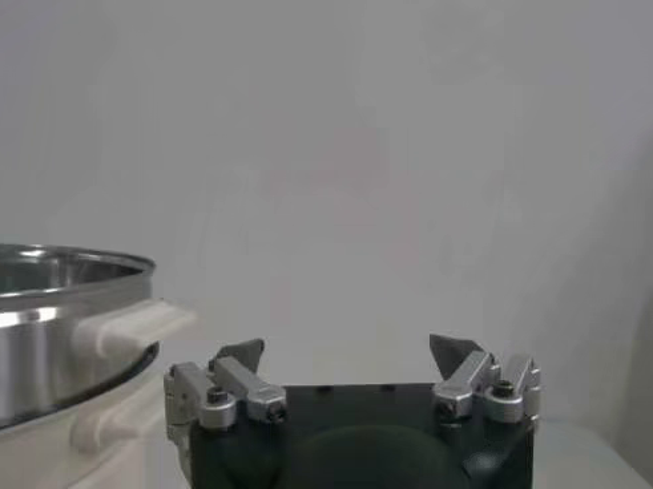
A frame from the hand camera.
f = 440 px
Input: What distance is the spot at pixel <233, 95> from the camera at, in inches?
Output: 24.4 inches
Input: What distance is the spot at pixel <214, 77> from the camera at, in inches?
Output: 24.4 inches
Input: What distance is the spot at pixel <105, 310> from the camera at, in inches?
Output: 11.4 inches
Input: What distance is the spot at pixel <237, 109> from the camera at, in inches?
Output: 24.4 inches
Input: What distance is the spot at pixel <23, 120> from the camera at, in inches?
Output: 26.1 inches
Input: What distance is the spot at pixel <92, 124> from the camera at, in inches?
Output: 25.5 inches
